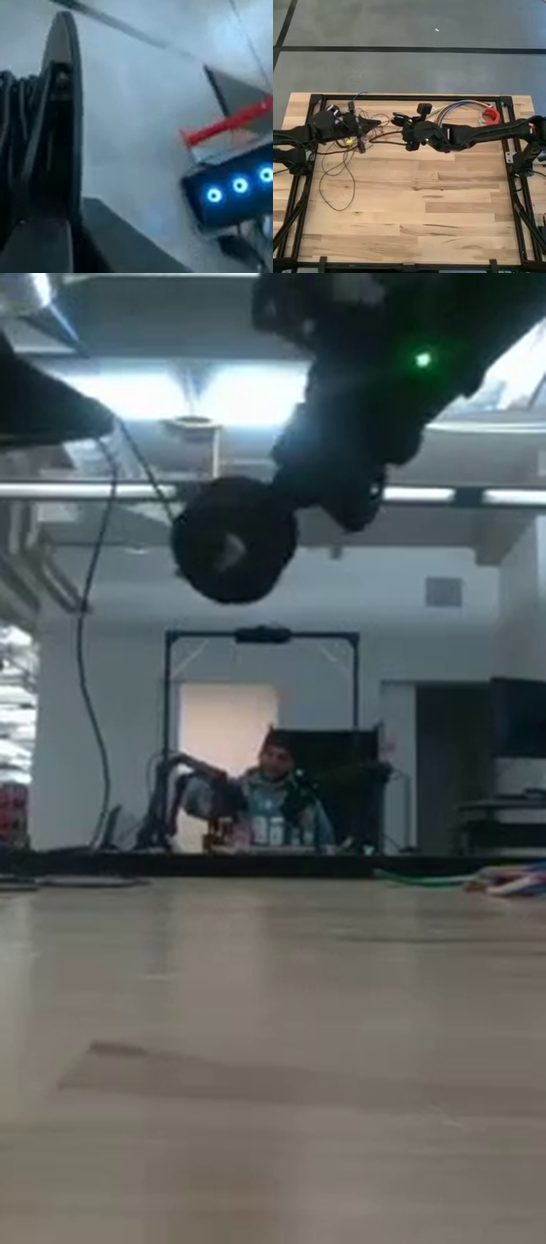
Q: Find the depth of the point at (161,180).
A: Roughly 2.71 m
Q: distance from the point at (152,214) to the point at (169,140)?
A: Roughly 0.54 m
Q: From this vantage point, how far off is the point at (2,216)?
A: Roughly 0.11 m
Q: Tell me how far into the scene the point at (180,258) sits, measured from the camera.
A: Roughly 2.56 m
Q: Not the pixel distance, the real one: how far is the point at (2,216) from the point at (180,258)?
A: Roughly 2.50 m
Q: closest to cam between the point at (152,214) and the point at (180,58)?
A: The point at (152,214)
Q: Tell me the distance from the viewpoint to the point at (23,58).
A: Roughly 2.13 m
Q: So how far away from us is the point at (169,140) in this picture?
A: Roughly 2.94 m
